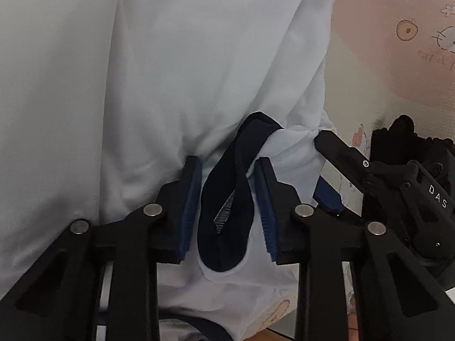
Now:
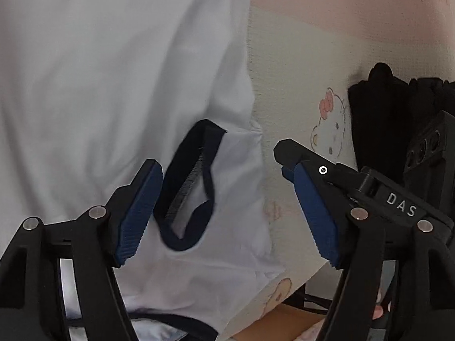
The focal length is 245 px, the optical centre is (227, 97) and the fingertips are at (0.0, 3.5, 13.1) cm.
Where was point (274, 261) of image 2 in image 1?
[292, 279]
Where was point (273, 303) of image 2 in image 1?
[266, 324]
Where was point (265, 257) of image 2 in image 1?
[285, 274]
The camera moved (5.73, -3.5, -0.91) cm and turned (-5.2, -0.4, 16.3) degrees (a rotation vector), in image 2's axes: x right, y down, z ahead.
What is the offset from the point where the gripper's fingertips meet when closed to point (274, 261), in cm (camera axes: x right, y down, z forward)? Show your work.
Same point in image 1: (292, 279)
Lens distortion: too large to triangulate
Depth by eye ~ 21.3 cm
Right of the camera ~ 5.0 cm
Down from the camera ~ 17.4 cm
Offset = (right, down, depth) - fingertips = (5.0, 17.4, 21.3) - (0.0, 3.5, 13.1) = (5.0, 13.9, 8.2) cm
Between the fingers? no
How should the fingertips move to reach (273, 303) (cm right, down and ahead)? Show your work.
Same point in image 1: (266, 324)
Lens distortion: too large to triangulate
Depth by eye ~ 21.7 cm
Right of the camera ~ 5.6 cm
Down from the camera ~ 25.4 cm
Offset = (right, down, depth) - fingertips = (5.6, 25.4, 21.7) - (0.0, 3.5, 13.1) = (5.6, 21.9, 8.6) cm
Between the fingers? no
